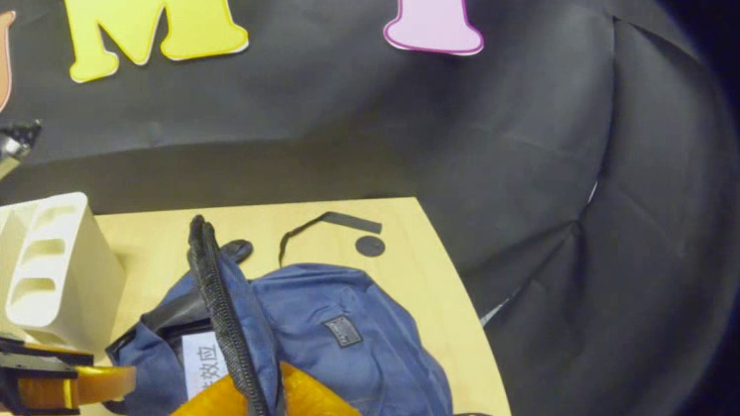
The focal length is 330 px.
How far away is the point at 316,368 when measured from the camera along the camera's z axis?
0.350 metres

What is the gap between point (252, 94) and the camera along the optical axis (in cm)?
51.9

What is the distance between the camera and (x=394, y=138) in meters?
0.633

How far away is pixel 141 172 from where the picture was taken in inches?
21.90

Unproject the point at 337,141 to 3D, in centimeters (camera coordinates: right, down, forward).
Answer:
(-5.5, -14.5, 61.5)

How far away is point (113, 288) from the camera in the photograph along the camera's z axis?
1.345 ft

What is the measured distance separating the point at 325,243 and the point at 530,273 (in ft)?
1.891

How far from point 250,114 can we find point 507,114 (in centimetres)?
49.9

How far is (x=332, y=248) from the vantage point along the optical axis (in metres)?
0.606

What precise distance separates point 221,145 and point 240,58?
19.2cm

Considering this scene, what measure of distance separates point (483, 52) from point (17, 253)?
90.9 cm

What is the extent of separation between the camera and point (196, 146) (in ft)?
1.801

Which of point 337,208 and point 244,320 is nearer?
point 244,320

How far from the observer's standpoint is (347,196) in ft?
2.366

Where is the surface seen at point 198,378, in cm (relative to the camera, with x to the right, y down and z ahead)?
(-20.1, 24.3, 31.4)

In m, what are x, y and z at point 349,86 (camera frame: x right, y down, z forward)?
(-0.021, -0.242, 0.546)

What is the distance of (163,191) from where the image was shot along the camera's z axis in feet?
1.980

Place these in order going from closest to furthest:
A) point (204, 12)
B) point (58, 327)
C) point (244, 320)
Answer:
point (244, 320) → point (58, 327) → point (204, 12)

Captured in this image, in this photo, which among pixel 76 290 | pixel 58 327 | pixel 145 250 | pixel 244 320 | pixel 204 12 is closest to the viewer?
pixel 244 320

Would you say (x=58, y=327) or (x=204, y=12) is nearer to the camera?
(x=58, y=327)

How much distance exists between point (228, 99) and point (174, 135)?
134mm

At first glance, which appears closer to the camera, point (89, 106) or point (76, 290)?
point (76, 290)

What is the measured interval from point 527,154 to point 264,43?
567mm
